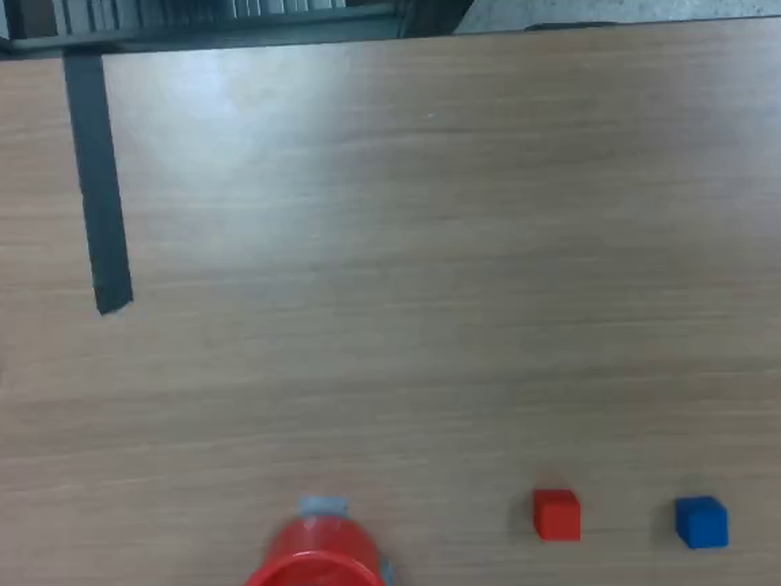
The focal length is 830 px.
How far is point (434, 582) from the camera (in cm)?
57.0
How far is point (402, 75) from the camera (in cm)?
51.1
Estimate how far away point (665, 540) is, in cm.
57.0
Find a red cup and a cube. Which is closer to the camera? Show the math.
Red cup: at (328, 554), depth ≈ 48.9 cm
Cube: at (700, 516), depth ≈ 53.9 cm
Depths: 48.9 < 53.9
Answer: red cup
